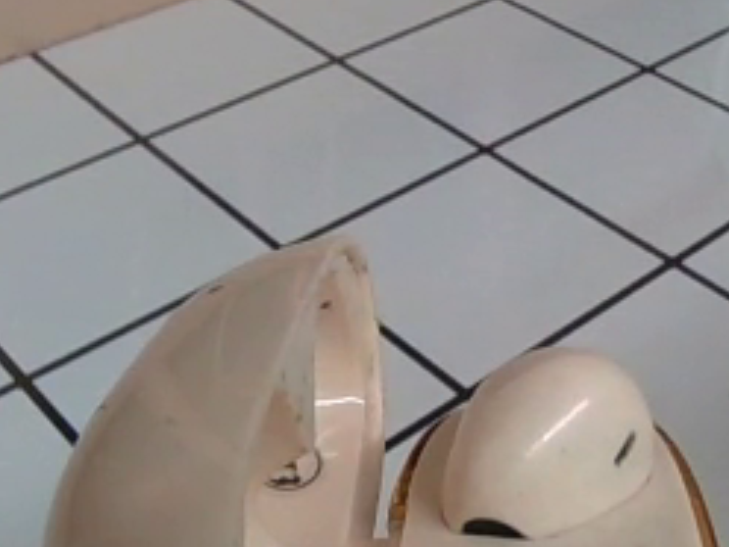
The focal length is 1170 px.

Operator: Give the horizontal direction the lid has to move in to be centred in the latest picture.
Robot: right
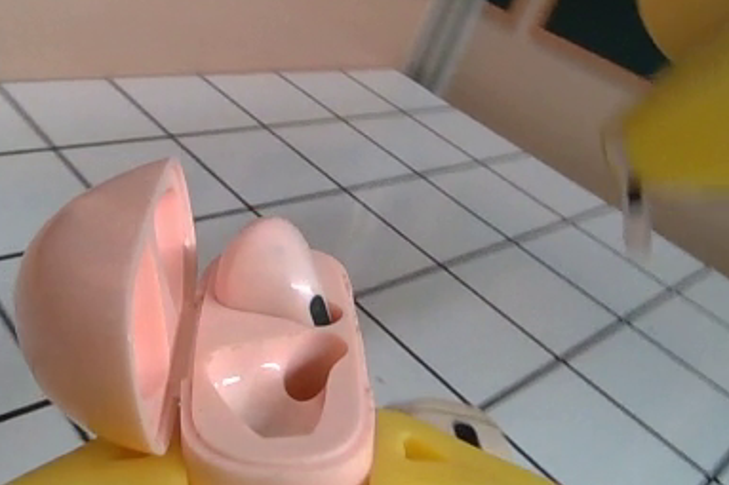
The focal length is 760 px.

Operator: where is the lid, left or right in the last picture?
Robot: left
